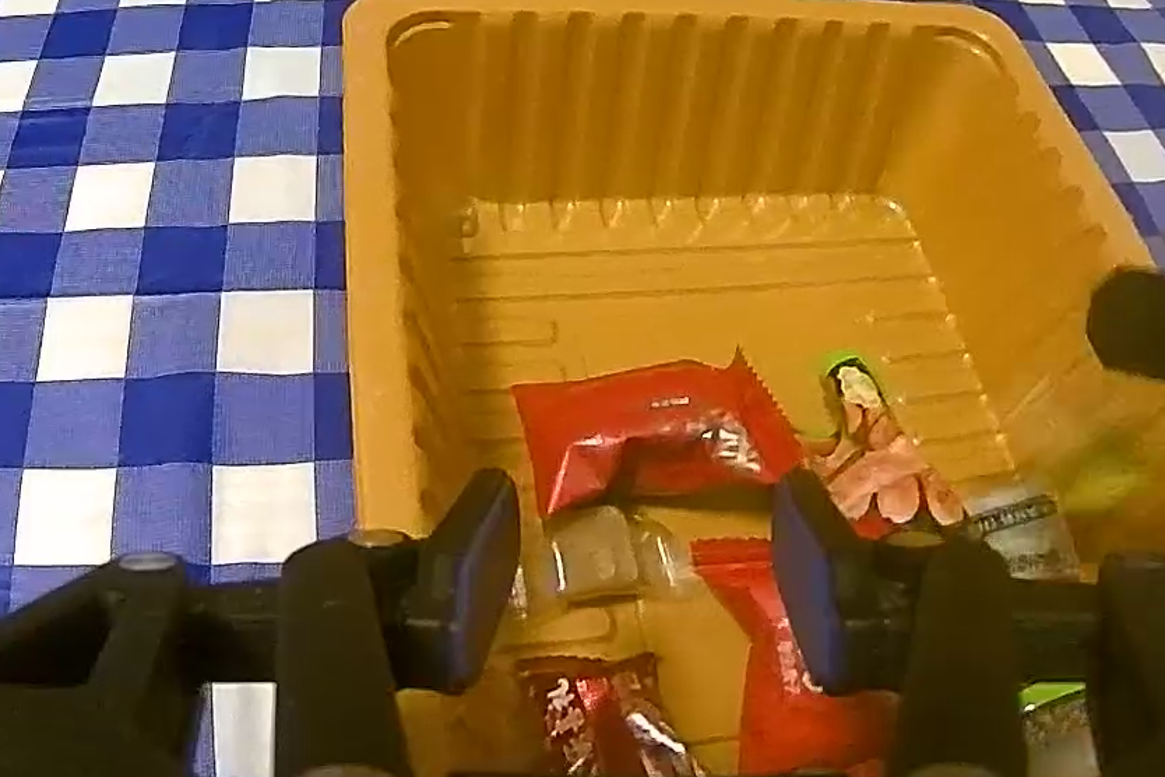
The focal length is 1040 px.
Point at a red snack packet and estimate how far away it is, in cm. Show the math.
Pixel: (680, 425)
Opposite edges: (528, 451), (782, 415)
Span in pixels = √((782 - 528)² + (451 - 415)²) = 257 px
Real span ≈ 6.4 cm
Depth = focal length × real span / span in pixels = 1040 × 6.4 / 257 = 25.9 cm
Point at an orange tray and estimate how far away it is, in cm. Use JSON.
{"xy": [580, 179], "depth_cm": 33.1}
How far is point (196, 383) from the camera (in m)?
0.27
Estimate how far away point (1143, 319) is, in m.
0.18
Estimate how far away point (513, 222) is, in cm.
32.6
